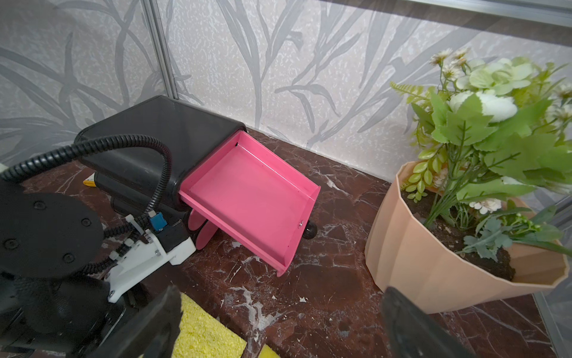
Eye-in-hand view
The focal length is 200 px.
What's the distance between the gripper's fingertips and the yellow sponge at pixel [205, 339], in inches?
Distance is 10.2 inches.
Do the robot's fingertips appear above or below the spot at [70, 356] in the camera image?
The robot's fingertips appear above the spot at [70, 356] in the camera image.
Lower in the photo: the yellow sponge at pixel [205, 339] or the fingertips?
In the photo, the yellow sponge at pixel [205, 339] appears lower than the fingertips.
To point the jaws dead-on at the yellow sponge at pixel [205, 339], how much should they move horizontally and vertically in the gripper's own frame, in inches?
Move 4.1 inches to the left and 8.7 inches down.
